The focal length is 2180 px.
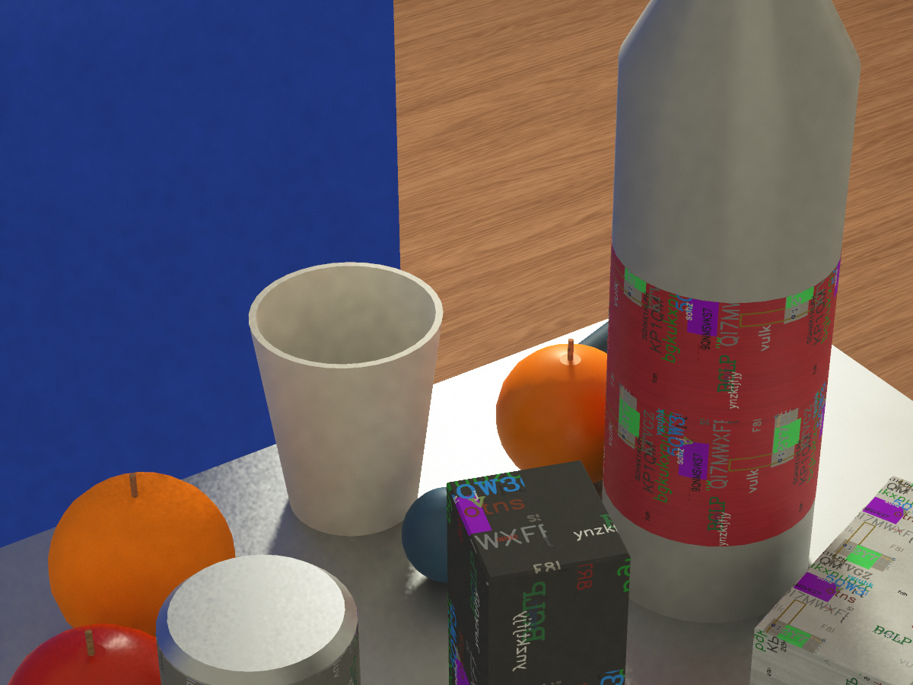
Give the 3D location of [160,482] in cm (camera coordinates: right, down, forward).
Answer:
(-11.7, 5.5, 86.1)

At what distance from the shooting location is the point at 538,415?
93.1 cm

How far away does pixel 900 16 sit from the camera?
11.186 ft

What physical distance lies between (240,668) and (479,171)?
234.7cm

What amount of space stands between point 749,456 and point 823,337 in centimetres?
5.4

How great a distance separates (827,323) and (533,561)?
0.28 m

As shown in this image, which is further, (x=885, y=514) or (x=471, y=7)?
(x=471, y=7)

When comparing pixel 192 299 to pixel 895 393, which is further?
pixel 192 299

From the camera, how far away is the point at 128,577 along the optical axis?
0.83 m

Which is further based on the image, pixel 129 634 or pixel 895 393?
pixel 895 393

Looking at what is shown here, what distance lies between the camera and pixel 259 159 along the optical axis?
53.19 inches

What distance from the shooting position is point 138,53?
126.6 centimetres

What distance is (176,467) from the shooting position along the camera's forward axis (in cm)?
143.2

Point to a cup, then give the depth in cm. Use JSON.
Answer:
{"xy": [348, 409], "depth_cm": 88.9}

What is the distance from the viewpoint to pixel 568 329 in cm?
268.0

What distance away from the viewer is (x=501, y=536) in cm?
60.3

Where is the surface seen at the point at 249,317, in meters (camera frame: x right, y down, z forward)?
(-0.086, -0.011, 0.906)

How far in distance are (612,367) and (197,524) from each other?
174 millimetres
